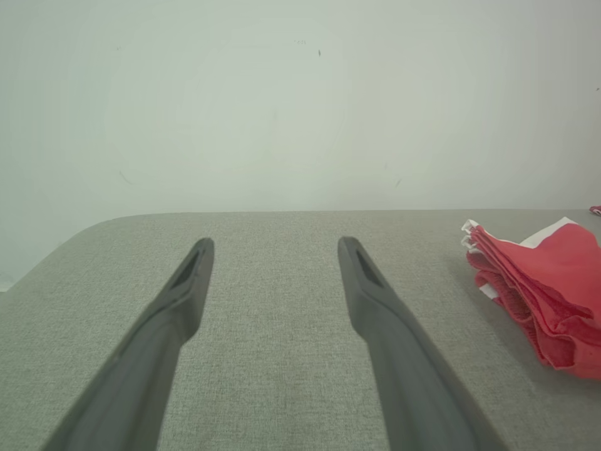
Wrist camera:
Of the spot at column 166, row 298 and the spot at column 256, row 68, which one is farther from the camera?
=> The spot at column 256, row 68
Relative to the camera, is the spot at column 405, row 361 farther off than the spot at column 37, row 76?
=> No
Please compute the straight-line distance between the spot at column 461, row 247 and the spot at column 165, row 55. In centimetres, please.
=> Around 58.8 centimetres
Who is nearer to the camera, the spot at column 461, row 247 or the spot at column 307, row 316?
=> The spot at column 307, row 316
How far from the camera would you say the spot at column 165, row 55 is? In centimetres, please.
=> Around 54.7 centimetres
